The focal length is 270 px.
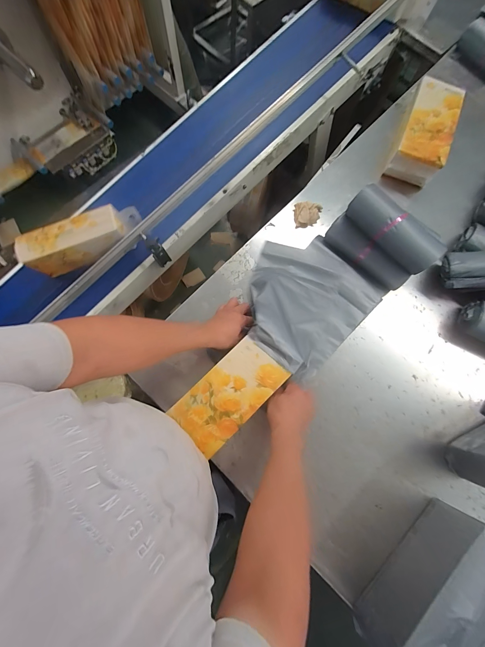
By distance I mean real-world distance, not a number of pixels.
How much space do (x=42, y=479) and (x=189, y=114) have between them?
122.1cm

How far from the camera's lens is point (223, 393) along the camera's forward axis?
0.569 metres

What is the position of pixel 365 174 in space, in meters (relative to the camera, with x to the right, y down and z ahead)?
(0.355, -0.431, 0.781)

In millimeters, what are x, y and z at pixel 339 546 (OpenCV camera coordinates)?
(208, 480, 581)

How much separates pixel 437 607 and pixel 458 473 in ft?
0.870

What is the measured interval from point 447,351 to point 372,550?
50.1cm

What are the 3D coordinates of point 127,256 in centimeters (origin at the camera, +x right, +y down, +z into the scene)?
(-39.5, -22.9, 92.5)

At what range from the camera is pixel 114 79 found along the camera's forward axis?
145.1 centimetres

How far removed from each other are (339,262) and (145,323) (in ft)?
1.739

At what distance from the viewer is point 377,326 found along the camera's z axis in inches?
28.06

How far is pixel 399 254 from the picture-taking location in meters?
0.657

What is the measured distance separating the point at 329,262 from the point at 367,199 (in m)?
0.166

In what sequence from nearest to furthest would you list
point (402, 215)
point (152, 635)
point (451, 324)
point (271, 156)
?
point (152, 635)
point (402, 215)
point (451, 324)
point (271, 156)

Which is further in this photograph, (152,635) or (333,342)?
(333,342)

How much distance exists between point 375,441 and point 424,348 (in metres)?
0.277

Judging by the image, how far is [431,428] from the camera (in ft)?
2.165

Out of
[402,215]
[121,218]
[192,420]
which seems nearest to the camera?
[192,420]

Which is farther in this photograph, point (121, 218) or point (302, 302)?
point (121, 218)

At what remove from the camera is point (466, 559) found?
0.477 m

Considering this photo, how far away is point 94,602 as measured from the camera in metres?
0.160

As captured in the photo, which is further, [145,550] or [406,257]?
[406,257]

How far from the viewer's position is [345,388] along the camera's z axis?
0.668m

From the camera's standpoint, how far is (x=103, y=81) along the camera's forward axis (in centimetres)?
146.9
